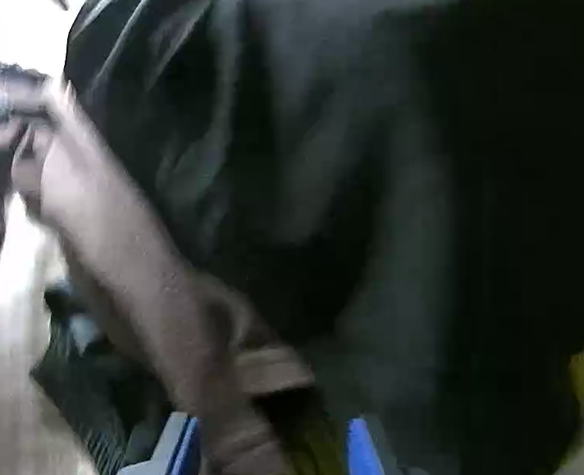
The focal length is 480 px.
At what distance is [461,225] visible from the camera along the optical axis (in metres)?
0.146

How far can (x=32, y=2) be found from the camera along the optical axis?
1.989ft

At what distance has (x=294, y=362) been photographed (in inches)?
7.43

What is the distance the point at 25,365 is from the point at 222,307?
0.195 m

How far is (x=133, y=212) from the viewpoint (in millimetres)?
205

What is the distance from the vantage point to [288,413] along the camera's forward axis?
0.204 meters

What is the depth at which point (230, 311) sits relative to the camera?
193 millimetres

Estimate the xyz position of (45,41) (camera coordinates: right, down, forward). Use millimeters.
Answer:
(-302, -258, 513)

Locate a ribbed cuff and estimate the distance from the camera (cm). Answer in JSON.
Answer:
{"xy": [253, 444], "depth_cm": 17.5}

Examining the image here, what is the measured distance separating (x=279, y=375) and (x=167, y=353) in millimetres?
46

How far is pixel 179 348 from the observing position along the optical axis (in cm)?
18.2

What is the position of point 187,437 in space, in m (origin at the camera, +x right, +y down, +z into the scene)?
(-0.024, 0.045, 0.101)

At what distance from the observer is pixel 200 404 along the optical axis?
0.176m
